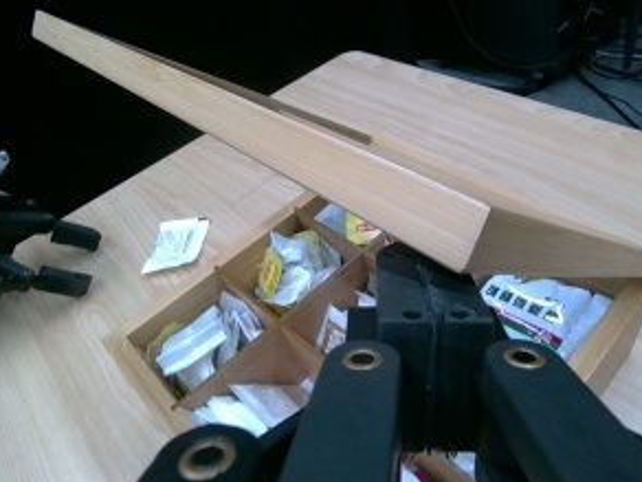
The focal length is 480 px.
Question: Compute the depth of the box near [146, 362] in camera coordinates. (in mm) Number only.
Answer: 286

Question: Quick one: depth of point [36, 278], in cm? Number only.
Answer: 42.5

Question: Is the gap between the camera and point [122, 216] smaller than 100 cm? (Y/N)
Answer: Y.

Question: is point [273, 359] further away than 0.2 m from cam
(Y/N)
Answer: Y.

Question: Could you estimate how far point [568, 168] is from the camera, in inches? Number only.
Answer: 16.4

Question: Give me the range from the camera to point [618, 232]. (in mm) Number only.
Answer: 352

